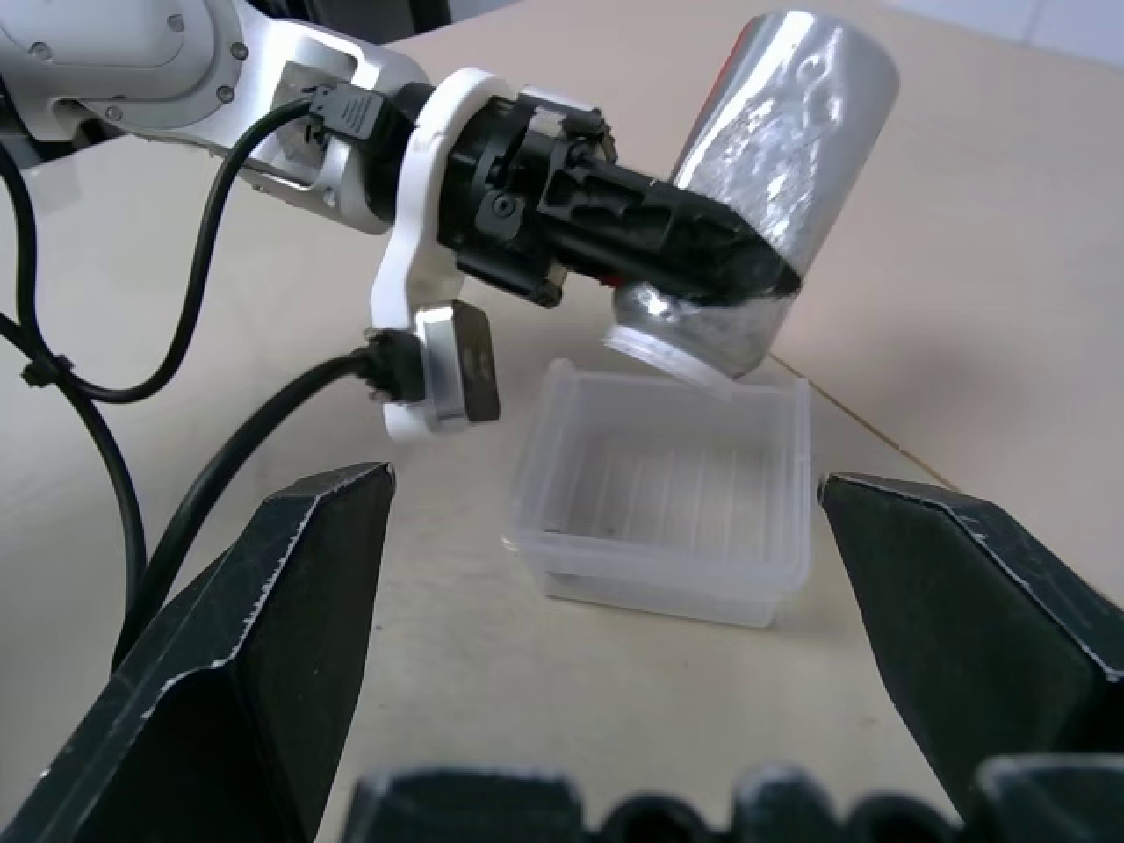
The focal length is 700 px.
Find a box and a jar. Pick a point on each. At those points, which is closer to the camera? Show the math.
Box: at (668, 499), depth: about 27.9 cm
Jar: at (773, 139), depth: about 19.5 cm
Comparison: 19.5 < 27.9
Closer: jar
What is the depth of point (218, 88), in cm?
22.7
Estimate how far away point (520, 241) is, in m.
0.195
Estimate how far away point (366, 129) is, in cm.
20.6
